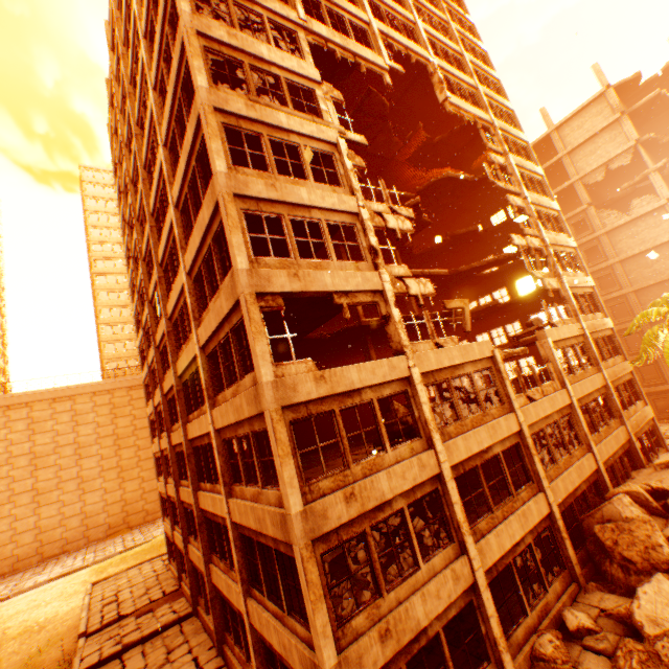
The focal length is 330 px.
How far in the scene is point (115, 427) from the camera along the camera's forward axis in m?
43.0

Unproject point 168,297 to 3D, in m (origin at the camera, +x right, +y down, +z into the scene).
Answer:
(-8.46, -1.89, 17.08)

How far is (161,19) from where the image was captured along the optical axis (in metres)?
12.6

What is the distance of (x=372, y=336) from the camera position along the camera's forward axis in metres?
20.8

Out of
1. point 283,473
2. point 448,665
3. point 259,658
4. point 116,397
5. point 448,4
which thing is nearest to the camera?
point 283,473

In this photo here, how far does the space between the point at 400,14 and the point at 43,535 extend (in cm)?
5704

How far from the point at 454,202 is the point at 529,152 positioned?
21.8 ft

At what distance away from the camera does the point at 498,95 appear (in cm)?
2611

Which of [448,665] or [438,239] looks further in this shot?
[438,239]

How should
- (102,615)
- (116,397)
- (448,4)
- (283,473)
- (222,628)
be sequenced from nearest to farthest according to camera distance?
(283,473) < (222,628) < (102,615) < (448,4) < (116,397)

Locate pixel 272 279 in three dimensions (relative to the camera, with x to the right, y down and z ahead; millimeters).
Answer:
(-1691, -1492, 9094)

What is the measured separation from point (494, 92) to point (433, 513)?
97.0ft

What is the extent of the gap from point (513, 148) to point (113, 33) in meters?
30.6

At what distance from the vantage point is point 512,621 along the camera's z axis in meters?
10.0

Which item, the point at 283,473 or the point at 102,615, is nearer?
the point at 283,473

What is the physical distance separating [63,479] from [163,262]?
37.4m

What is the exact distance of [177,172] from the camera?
1280 cm

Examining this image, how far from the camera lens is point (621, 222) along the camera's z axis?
104ft

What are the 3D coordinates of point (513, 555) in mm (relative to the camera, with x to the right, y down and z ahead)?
(5803, 7157, 10828)

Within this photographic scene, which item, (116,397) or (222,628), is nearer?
(222,628)

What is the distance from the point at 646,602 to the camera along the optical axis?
9.49 metres

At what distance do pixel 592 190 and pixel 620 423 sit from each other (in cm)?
2995

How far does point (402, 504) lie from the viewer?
9.18 metres
